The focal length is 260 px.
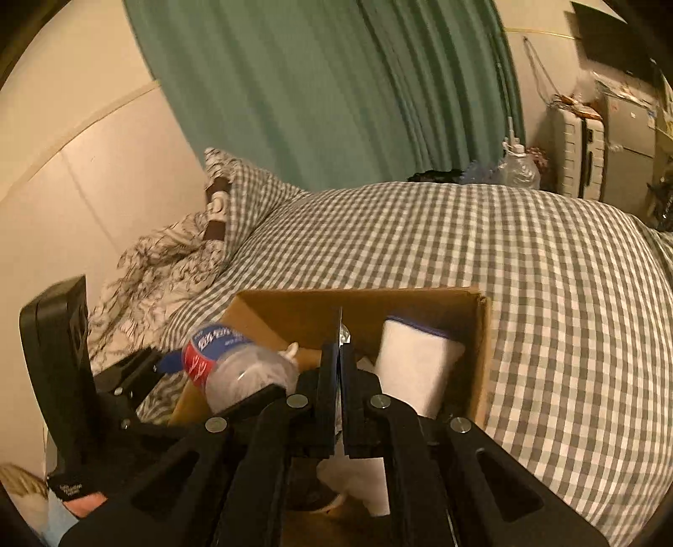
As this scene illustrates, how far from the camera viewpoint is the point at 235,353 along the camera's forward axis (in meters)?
0.149

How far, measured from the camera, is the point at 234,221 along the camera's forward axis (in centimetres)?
46.7

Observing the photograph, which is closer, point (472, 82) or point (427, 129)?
point (472, 82)

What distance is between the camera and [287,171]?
948 millimetres

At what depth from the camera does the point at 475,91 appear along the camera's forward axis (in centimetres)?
123.6

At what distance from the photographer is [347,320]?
0.674 ft

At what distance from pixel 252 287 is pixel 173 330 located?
157 mm

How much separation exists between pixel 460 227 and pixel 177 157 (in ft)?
2.329

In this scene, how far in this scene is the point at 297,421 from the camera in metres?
0.071

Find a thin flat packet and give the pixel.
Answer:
[341, 331]

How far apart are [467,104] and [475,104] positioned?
0.200 feet

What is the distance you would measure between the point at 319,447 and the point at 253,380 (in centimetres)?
8.6

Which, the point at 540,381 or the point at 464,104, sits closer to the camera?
the point at 540,381

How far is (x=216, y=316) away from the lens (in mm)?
359

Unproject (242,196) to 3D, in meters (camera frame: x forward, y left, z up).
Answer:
(0.490, 0.193, 0.176)

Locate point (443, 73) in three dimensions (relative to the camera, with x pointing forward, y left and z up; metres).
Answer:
(1.254, -0.746, 1.452)

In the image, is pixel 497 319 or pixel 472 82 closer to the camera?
pixel 497 319

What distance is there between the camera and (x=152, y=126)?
47.1 cm
